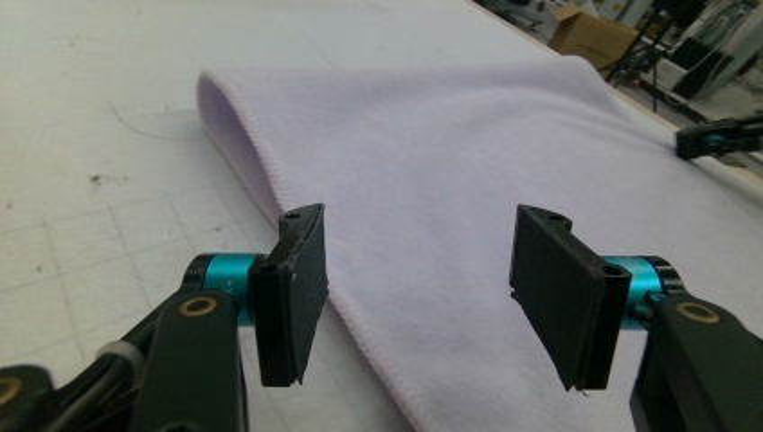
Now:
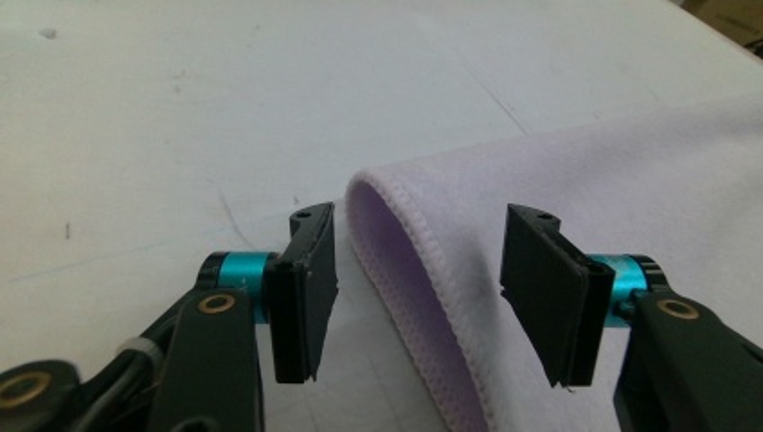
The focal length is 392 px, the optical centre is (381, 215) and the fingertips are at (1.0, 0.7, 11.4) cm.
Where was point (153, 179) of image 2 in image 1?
[54, 92]
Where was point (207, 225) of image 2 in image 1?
[96, 116]
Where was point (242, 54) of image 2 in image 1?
[126, 28]
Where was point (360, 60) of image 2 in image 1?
[224, 35]
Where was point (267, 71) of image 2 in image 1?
[147, 38]
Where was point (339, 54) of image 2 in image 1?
[206, 32]
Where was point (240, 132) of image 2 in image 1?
[123, 70]
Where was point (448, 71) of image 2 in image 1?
[295, 44]
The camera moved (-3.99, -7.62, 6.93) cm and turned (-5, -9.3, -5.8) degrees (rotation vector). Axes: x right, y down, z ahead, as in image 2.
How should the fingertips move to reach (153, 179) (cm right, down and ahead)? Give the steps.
Same point in image 1: (54, 92)
Lens distortion: small
With the camera's turn undone = (54, 92) rotated by (5, 9.3, 5.8) degrees = (155, 42)
Disparity in y = 42 - 179 = -137 px
Pixels from centre = 42 - 215 = -173 px
Depth = (focal length * move down - pixels from centre * move ahead) / disparity = (392 * (-7.62) - (-173) * 6.93) / (-137) = (-2987.04 - (-1198.89)) / (-137) = -1788.15 / (-137) = 13.1 cm
Right of the camera = (x - centre x) * depth / focal length = (153 - 381) * 13.1 / 392 = -7.6 cm
Down from the camera = (y - centre y) * depth / focal length = (179 - 215) * 13.1 / 392 = -1.2 cm
Offset = (right, down, depth) - fingertips = (-7.6, -1.2, 13.1) - (1.0, 0.7, 11.4) = (-8.6, -1.9, 1.7) cm
Between the fingers? no
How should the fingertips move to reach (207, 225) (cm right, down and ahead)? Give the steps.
Same point in image 1: (96, 116)
Lens distortion: small
With the camera's turn undone = (96, 116) rotated by (5, 9.3, 5.8) degrees = (189, 66)
Disparity in y = 66 - 225 = -159 px
Pixels from centre = 66 - 215 = -149 px
Depth = (focal length * move down - pixels from centre * move ahead) / disparity = (392 * (-7.62) - (-149) * 6.93) / (-159) = (-2987.04 - (-1032.57)) / (-159) = -1954.47 / (-159) = 12.3 cm
Right of the camera = (x - centre x) * depth / focal length = (207 - 381) * 12.3 / 392 = -5.5 cm
Down from the camera = (y - centre y) * depth / focal length = (225 - 215) * 12.3 / 392 = 0.3 cm
Offset = (right, down, depth) - fingertips = (-5.5, 0.3, 12.3) - (1.0, 0.7, 11.4) = (-6.5, -0.4, 0.9) cm
Between the fingers? no
